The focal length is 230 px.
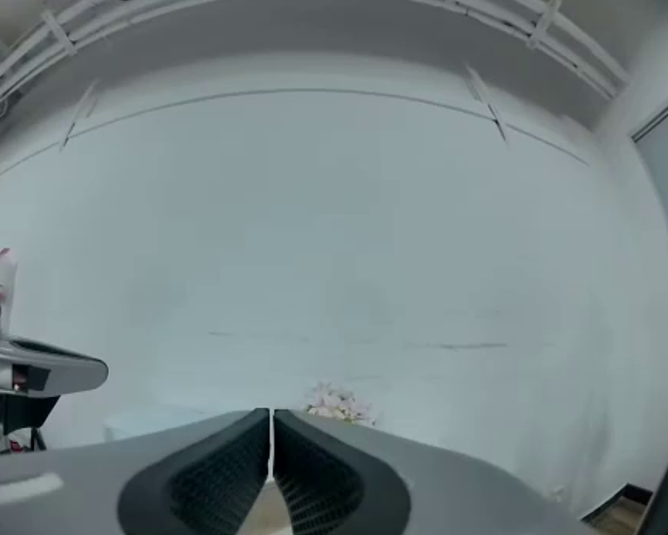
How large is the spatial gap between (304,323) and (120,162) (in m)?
1.080

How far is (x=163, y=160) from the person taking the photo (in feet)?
2.518

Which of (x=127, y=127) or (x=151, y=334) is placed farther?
(x=127, y=127)

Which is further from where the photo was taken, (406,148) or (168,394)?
(406,148)

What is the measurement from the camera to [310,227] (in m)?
0.754

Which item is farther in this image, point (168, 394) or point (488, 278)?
point (488, 278)

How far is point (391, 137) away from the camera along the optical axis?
0.911 m

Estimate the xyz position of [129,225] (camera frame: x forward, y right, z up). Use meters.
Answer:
(0.671, -0.751, 0.188)

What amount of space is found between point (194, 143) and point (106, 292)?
0.691 meters

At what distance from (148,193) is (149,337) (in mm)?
566

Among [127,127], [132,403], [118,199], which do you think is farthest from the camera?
[127,127]

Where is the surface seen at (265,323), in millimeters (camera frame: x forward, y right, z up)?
(649, -195, -162)

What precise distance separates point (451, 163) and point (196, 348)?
1144 millimetres

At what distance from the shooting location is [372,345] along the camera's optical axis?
2.205 feet

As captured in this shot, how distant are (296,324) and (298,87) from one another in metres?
1.022

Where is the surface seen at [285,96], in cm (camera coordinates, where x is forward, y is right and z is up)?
(92.4, -17.0, 75.5)

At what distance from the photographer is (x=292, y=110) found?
0.900 metres

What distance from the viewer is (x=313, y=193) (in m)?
0.792

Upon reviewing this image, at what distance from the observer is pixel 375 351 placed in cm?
66.8

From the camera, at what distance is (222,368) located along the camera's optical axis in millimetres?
591

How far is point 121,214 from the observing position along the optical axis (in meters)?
0.679

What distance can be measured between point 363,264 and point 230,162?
0.608m

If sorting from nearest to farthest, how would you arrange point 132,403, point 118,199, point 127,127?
point 132,403 → point 118,199 → point 127,127
